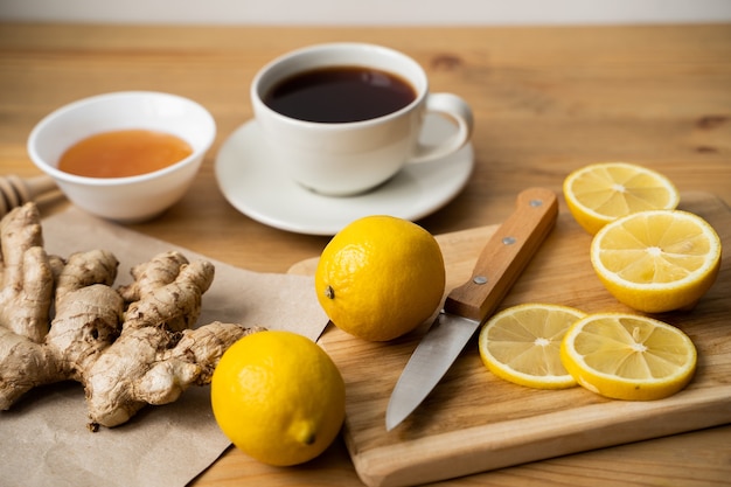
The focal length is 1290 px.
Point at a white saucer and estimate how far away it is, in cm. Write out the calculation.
Pixel: (328, 211)
Opposite edges: (218, 186), (466, 181)
Apparent span = √((466 - 218)² + (186 - 181)²) = 248 px
Physical span ≈ 14.2 cm
Depth = focal length · physical span / apparent span = 1290 · 14.2 / 248 = 73.9 cm
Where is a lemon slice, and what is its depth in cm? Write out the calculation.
Pixel: (628, 356)
Opposite edges: (561, 347), (695, 366)
Apparent span = √((695 - 561)² + (366 - 347)²) = 135 px
Physical span ≈ 6.2 cm
Depth = focal length · physical span / apparent span = 1290 · 6.2 / 135 = 59.2 cm
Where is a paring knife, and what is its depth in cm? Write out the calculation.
Pixel: (474, 300)
Opposite edges: (385, 426), (549, 190)
Apparent span = √((549 - 385)² + (426 - 190)²) = 287 px
Physical span ≈ 14.0 cm
Depth = focal length · physical span / apparent span = 1290 · 14.0 / 287 = 62.9 cm
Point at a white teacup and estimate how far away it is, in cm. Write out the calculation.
Pixel: (356, 139)
Opposite edges: (256, 118), (471, 125)
Apparent span = √((471 - 256)² + (125 - 118)²) = 215 px
Physical span ≈ 12.0 cm
Depth = focal length · physical span / apparent span = 1290 · 12.0 / 215 = 72.0 cm
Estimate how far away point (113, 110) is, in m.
0.77
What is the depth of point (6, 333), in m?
0.62
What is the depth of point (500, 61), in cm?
92.2
